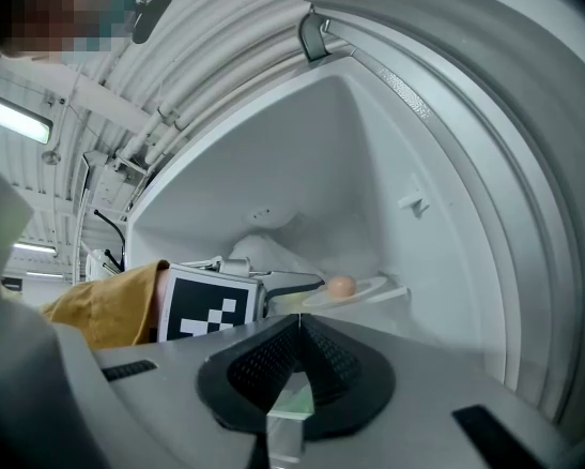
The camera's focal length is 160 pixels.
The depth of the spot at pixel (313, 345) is 85 millimeters.
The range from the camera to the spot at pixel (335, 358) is 67 millimeters.
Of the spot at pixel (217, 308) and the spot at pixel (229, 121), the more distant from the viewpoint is the spot at pixel (229, 121).
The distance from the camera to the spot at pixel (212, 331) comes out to 76 millimeters.
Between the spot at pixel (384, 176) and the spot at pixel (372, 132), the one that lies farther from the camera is the spot at pixel (384, 176).
